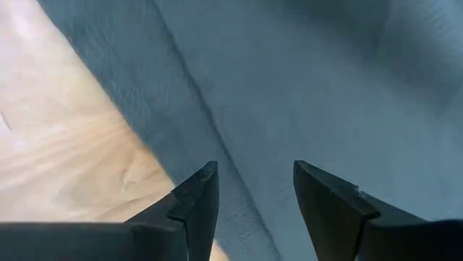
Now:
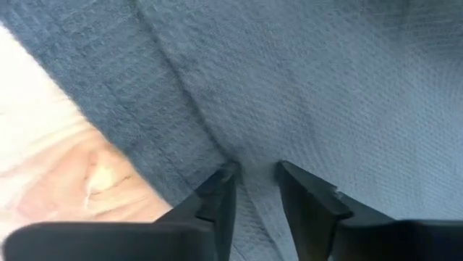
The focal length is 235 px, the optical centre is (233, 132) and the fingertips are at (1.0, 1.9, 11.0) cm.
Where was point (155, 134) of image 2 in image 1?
[180, 140]
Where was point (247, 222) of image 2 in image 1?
[245, 213]
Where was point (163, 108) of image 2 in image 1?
[188, 119]
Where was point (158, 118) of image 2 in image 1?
[184, 127]
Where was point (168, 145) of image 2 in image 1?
[189, 148]
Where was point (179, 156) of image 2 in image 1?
[196, 157]
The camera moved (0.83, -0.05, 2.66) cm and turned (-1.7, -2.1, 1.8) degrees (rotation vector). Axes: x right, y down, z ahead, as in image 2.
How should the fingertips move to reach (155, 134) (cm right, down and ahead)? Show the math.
Match in image 1: (180, 140)
Lens distortion: small
Corrected for the turn = (180, 140) rotated by (1.7, 2.1, -1.8) degrees = (189, 135)
Parallax in x = 189 − 155 = 34 px
Pixels from centre = 189 − 233 = -44 px
Depth = (focal length × move right − pixels from centre × move ahead) / parallax = (235 × 0.83 − (-44) × 2.66) / 34 = (195.05 − (-117.04)) / 34 = 312.09 / 34 = 9.2 cm
Right of the camera = (x − centre x) × depth / focal length = (155 − 233) × 9.2 / 235 = -3.1 cm
Down from the camera = (y − centre y) × depth / focal length = (134 − 132) × 9.2 / 235 = 0.1 cm
From the fingertips = (right, down, depth) − fingertips = (-3.1, 0.1, 9.2) − (1.0, 1.9, 11.0) = (-4.1, -1.8, -1.8) cm
Is that point where the fingertips would close? no
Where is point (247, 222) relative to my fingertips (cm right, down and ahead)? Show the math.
Match in image 1: (245, 213)
Lens distortion: small
Corrected for the turn = (245, 213) rotated by (1.7, 2.1, -1.8) degrees = (256, 205)
Parallax in y = 205 − 222 = -17 px
Pixels from centre = 205 − 132 = 73 px
Depth = (focal length × move down − pixels from centre × move ahead) / parallax = (235 × (-0.05) − 73 × 2.66) / (-17) = (-11.75 − 194.18) / (-17) = -205.93 / (-17) = 12.1 cm
Right of the camera = (x − centre x) × depth / focal length = (247 − 233) × 12.1 / 235 = 0.7 cm
Down from the camera = (y − centre y) × depth / focal length = (222 − 132) × 12.1 / 235 = 4.6 cm
From the fingertips = (right, down, depth) − fingertips = (0.7, 4.6, 12.1) − (1.0, 1.9, 11.0) = (-0.3, 2.7, 1.1) cm
Is that point where the fingertips would close? no
